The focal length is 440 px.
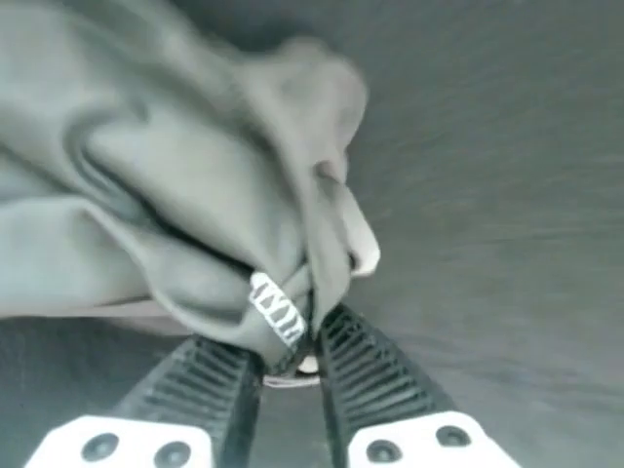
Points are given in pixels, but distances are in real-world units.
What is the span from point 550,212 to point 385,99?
85 millimetres

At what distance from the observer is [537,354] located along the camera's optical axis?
0.657 ft

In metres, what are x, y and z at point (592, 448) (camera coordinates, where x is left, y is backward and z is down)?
(-0.127, -0.207, 0.101)

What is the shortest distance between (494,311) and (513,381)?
0.035 meters

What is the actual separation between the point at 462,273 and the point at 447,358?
0.133 ft

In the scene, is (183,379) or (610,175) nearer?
(183,379)

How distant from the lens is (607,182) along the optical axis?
0.186m

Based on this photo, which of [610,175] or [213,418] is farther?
[610,175]

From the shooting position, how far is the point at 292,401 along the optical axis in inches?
8.22

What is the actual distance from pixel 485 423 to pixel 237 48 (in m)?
0.201

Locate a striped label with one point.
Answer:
(275,310)

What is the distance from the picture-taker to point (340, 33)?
18.0 centimetres

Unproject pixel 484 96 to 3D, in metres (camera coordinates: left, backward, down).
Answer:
(-0.066, -0.181, -0.057)

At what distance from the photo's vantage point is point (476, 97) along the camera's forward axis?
0.596 ft

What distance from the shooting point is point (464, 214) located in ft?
0.625

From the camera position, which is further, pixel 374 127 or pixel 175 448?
pixel 374 127

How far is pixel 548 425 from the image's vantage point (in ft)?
0.675

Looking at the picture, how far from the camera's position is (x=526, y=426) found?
0.676 feet
